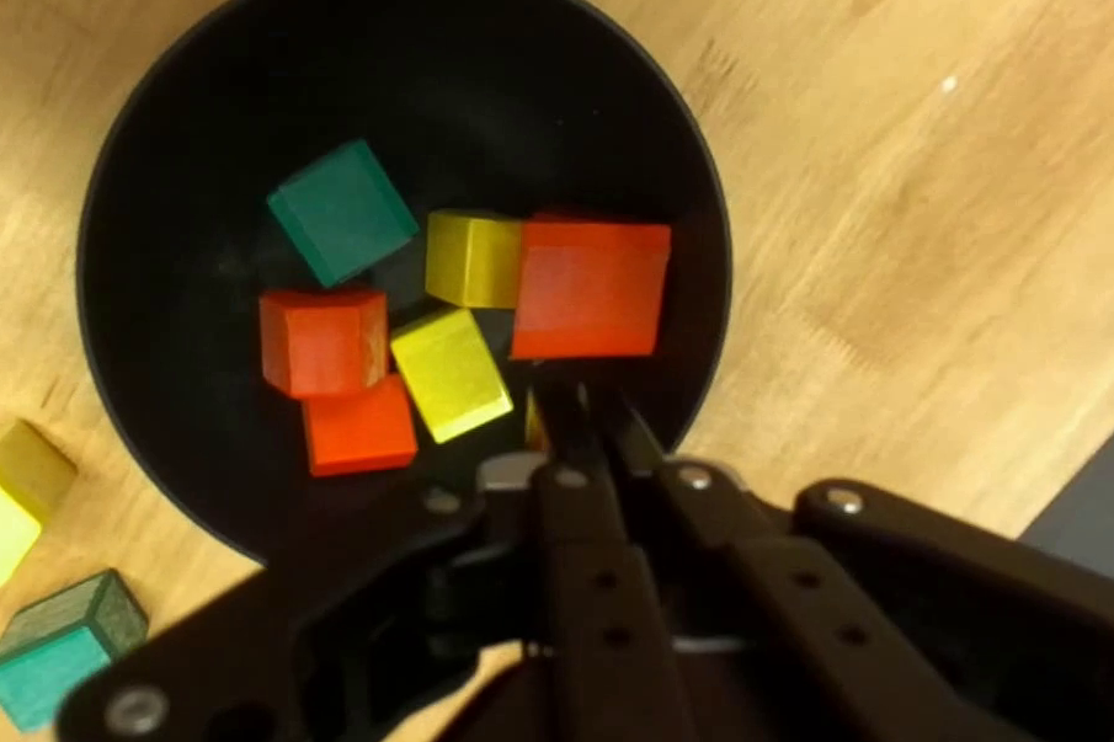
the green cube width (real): 3cm.
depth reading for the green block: 29cm.
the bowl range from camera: 25cm.
